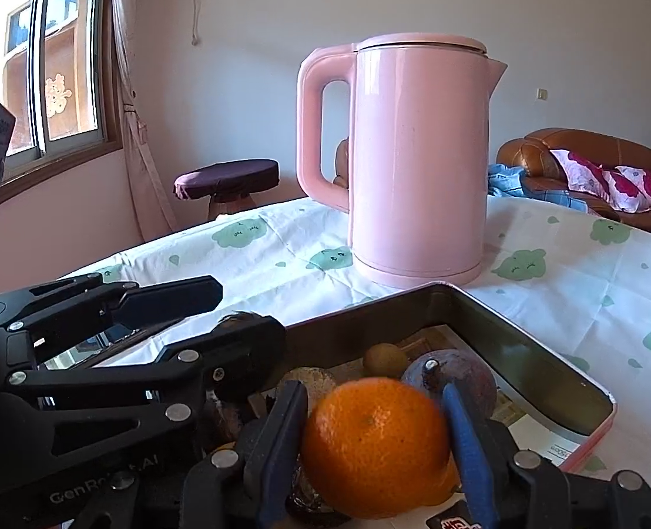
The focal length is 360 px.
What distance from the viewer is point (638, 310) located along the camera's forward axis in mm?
238

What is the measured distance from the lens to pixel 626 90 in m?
2.163

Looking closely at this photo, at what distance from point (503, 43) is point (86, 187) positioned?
9.260 ft

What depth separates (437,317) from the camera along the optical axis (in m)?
0.249

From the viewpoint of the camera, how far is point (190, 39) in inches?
76.67

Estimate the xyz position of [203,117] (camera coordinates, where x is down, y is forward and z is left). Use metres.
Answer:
(-0.986, 2.193, 0.836)

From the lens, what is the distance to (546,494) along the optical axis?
0.170 ft

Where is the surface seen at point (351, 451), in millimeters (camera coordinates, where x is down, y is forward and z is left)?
(49, 86, -6)

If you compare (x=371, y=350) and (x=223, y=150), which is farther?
(x=223, y=150)

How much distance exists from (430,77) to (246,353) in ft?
0.810

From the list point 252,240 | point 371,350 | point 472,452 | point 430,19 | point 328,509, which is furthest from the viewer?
point 430,19

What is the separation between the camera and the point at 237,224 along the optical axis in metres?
0.429

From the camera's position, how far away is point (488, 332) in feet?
0.686

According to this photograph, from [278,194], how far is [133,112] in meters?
1.140

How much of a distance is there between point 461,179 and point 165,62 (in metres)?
2.463

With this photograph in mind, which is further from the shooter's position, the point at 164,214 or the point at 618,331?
the point at 164,214

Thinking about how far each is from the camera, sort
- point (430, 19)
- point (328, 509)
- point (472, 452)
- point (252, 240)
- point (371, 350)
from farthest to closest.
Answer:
1. point (430, 19)
2. point (252, 240)
3. point (371, 350)
4. point (328, 509)
5. point (472, 452)

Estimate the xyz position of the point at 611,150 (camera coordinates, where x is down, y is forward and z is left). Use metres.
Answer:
(-1.004, 2.136, -2.250)

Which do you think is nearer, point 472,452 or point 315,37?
point 472,452

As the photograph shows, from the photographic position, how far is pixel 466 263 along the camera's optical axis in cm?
32.0

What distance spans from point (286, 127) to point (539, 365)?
235.7 centimetres

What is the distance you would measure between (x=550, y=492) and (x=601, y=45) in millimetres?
3610

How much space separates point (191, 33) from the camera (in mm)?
1928
